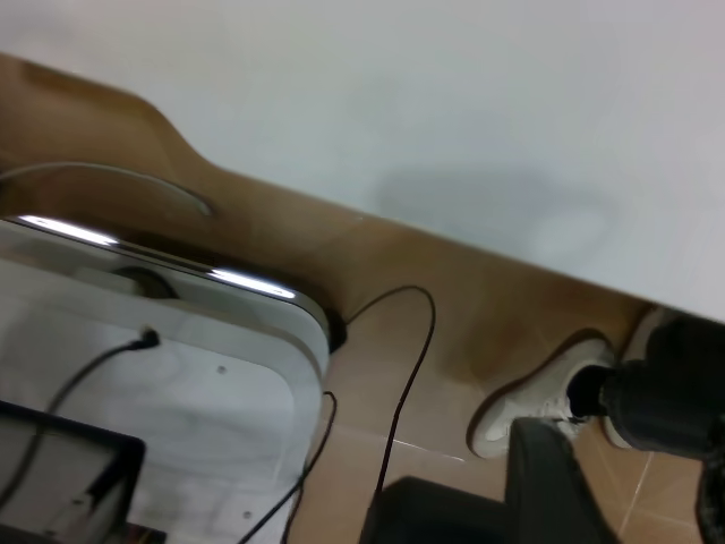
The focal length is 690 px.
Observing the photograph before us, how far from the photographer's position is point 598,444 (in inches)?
50.67

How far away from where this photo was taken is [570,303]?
1214 millimetres

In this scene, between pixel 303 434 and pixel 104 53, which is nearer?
pixel 104 53

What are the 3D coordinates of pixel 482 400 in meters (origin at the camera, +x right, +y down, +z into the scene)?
(0.228, 0.223, 1.252)

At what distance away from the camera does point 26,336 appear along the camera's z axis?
66.8cm

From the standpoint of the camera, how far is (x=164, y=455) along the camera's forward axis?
692 millimetres

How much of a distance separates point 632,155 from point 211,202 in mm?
892

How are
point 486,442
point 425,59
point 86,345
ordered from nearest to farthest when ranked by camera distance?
point 425,59
point 86,345
point 486,442

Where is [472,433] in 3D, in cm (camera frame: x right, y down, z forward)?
(20.8, 27.8, 123.4)

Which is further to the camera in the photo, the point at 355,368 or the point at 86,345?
the point at 355,368

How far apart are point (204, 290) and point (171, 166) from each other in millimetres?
412

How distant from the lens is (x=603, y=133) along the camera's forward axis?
39.3cm

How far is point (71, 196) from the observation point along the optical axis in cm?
119.6

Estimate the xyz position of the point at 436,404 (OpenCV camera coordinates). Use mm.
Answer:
(147, 231, 1261)

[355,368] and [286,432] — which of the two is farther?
[355,368]

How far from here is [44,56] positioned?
1.267 feet

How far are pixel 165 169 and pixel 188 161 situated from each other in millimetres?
42

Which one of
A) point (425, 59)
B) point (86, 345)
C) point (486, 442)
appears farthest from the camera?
point (486, 442)

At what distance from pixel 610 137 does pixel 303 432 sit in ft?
1.41

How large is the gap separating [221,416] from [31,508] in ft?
0.60

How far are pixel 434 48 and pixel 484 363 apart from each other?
92.3 cm

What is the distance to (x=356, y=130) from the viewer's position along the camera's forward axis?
39.1 centimetres

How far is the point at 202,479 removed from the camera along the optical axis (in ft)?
2.29
